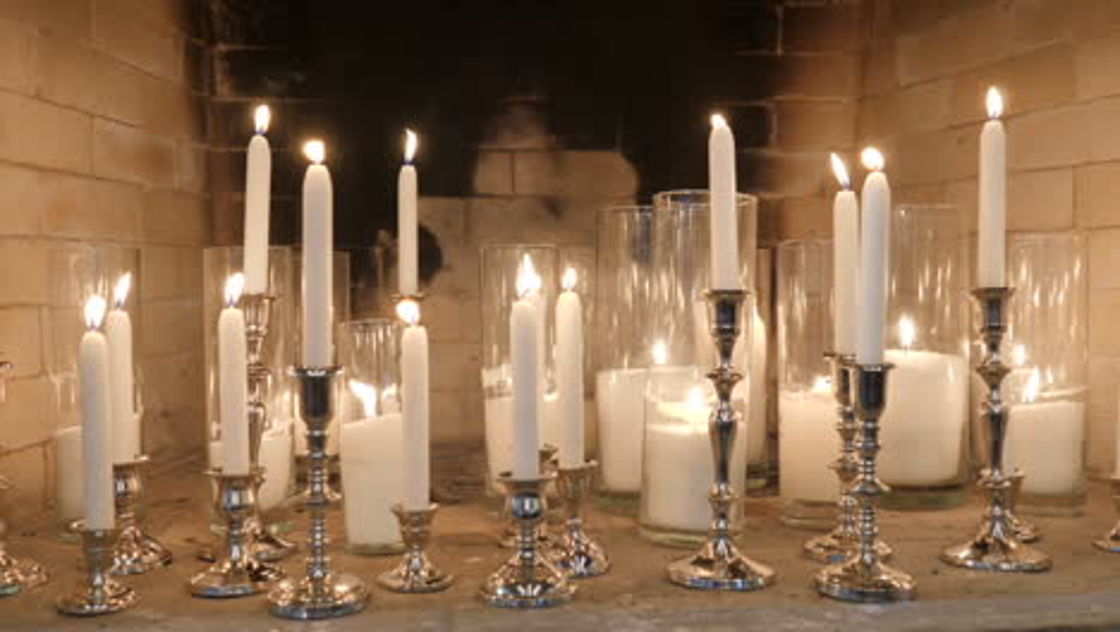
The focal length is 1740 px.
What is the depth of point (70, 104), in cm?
165.8
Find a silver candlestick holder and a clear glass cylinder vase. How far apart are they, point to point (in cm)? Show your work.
Silver candlestick holder: pixel (721, 496), depth ≈ 127.0 cm
Clear glass cylinder vase: pixel (927, 360), depth ≈ 155.2 cm
Offset in the image plane ≈ 22.9 cm
Depth offset = 155.2 − 127.0 = 28.2 cm
Distance = √(offset in the image plane² + depth offset²) = √(22.9² + 28.2²) = 36.3 cm
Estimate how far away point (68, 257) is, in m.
1.451
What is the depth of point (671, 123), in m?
1.994
